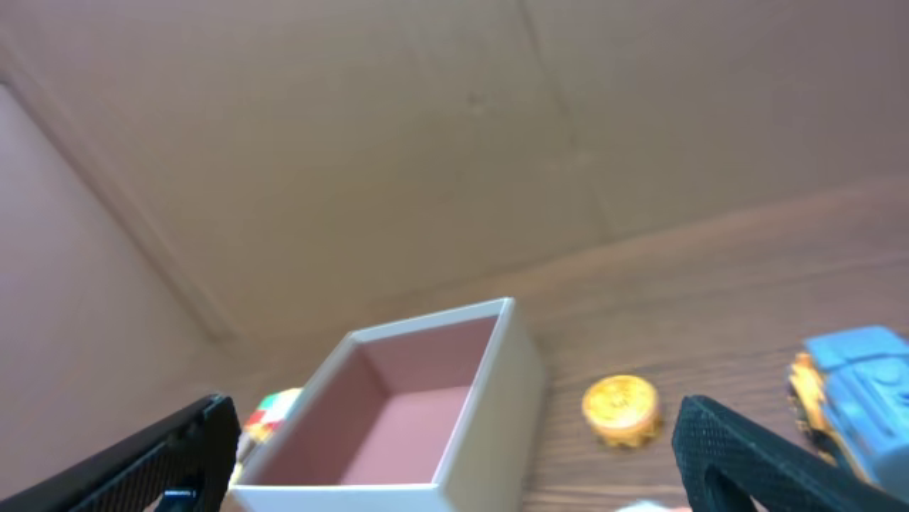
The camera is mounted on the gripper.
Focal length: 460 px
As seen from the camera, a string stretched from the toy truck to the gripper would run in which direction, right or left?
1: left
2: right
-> 1: left
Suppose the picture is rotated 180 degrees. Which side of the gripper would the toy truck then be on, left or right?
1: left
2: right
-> 1: left
